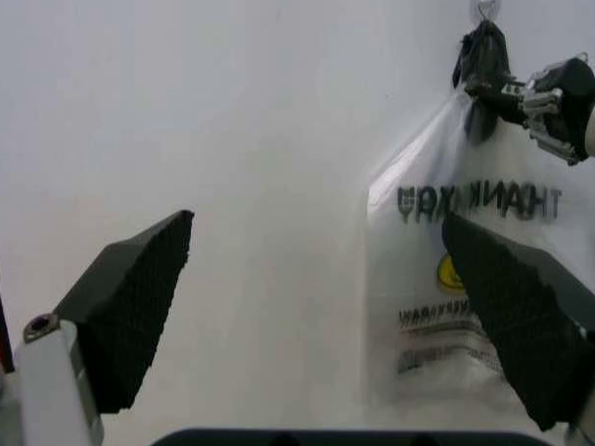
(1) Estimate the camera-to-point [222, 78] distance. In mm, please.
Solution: 466mm
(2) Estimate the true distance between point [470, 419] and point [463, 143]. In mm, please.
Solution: 365mm
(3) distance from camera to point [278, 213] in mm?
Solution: 501mm
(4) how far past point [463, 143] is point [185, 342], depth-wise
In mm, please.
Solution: 102mm
